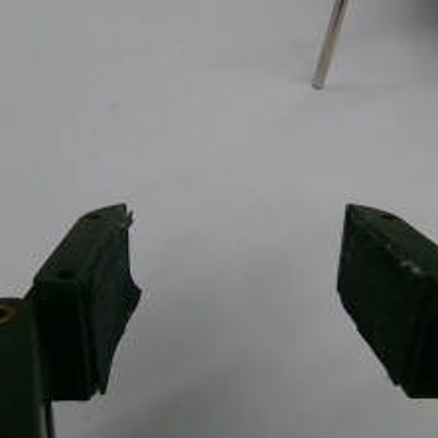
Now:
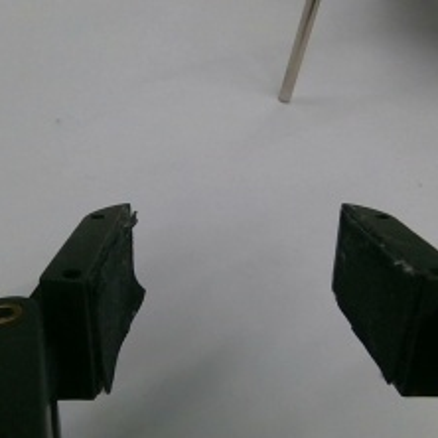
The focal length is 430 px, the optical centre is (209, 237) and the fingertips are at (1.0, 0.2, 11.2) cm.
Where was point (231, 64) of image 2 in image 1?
[267, 56]
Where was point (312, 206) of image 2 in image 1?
[333, 195]
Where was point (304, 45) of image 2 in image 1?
[335, 39]
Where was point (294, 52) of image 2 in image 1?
[326, 44]
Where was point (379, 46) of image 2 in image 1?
[409, 37]
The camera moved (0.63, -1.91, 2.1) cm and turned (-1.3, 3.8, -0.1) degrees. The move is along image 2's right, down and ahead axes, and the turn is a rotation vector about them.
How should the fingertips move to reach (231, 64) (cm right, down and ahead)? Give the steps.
Match in image 1: (267, 56)
Lens distortion: small
Without the rotation = (267, 56) rotated by (1.3, -3.8, 0.1) degrees = (239, 46)
Shift in y = 46 - 64 = -18 px
Pixels from centre = 46 - 237 = -191 px
Depth = (focal length · move down - pixels from centre · move ahead) / shift = (430 · (-1.91) - (-191) · 2.1) / (-18) = (-821.3 - (-401.1)) / (-18) = -420.2 / (-18) = 23.3 cm
Right of the camera = (x - centre x) · depth / focal length = (231 - 209) · 23.3 / 430 = 1.2 cm
Down from the camera = (y - centre y) · depth / focal length = (64 - 237) · 23.3 / 430 = -9.4 cm
Offset = (right, down, depth) - fingertips = (1.2, -9.4, 23.3) - (1.0, 0.2, 11.2) = (0.2, -9.6, 12.1) cm
If I closed now, would that point be between the fingertips? no
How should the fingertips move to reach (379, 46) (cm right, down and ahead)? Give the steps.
Match in image 1: (409, 37)
Lens distortion: small
Without the rotation = (409, 37) rotated by (1.3, -3.8, 0.1) degrees = (378, 31)
Shift in y = 31 - 46 = -15 px
Pixels from centre = 31 - 237 = -206 px
Depth = (focal length · move down - pixels from centre · move ahead) / shift = (430 · (-1.91) - (-206) · 2.1) / (-15) = (-821.3 - (-432.6)) / (-15) = -388.7 / (-15) = 25.9 cm
Right of the camera ≈ 10.4 cm
Down from the camera ≈ -11.6 cm
Offset = (right, down, depth) - fingertips = (10.4, -11.6, 25.9) - (1.0, 0.2, 11.2) = (9.4, -11.8, 14.7) cm
If I closed now, would that point be between the fingertips? no
